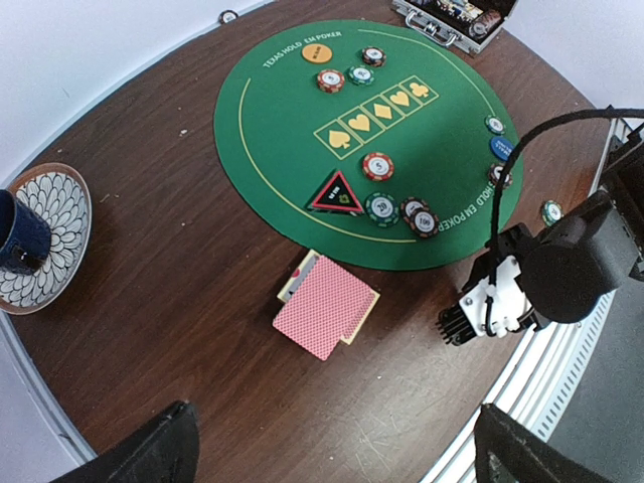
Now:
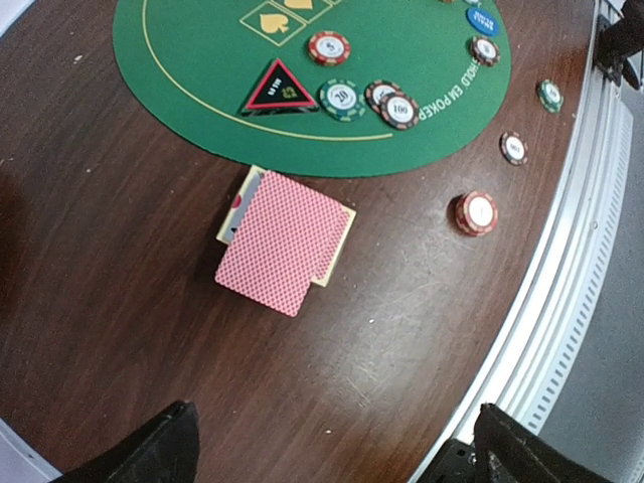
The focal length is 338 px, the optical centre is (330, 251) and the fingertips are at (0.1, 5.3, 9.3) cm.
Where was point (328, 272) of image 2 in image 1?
[353, 334]
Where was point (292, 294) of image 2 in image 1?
[325, 344]
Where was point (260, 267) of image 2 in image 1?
[306, 321]
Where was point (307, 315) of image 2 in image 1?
[332, 364]
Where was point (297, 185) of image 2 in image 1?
[341, 269]
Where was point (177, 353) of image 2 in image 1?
[227, 375]
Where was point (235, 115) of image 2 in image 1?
[302, 208]
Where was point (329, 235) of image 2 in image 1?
[358, 308]
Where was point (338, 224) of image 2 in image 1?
[366, 302]
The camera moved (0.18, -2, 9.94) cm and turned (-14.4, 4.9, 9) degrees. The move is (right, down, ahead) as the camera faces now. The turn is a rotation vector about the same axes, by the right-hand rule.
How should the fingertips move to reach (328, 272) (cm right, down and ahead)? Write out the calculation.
Match in image 1: (353, 334)
Lens distortion: too large to triangulate
Depth ≈ 26.0 cm
Right of the camera = (x - centre x) · depth / focal length = (328 - 330) · 26.0 / 338 = -0.2 cm
Down from the camera = (y - centre y) · depth / focal length = (272 - 251) · 26.0 / 338 = 1.6 cm
Offset = (right, down, depth) - fingertips = (-0.2, 1.6, 26.0) - (0.1, 5.3, 9.3) = (-0.3, -3.7, 16.7) cm
Between the fingers? no
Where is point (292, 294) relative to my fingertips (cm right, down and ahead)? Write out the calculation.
Match in image 1: (325, 344)
Lens distortion: too large to triangulate
Depth ≈ 23.7 cm
Right of the camera = (x - centre x) · depth / focal length = (292 - 330) · 23.7 / 338 = -2.7 cm
Down from the camera = (y - centre y) · depth / focal length = (294 - 251) · 23.7 / 338 = 3.0 cm
Offset = (right, down, depth) - fingertips = (-2.7, 3.0, 23.7) - (0.1, 5.3, 9.3) = (-2.8, -2.3, 14.4) cm
Between the fingers? no
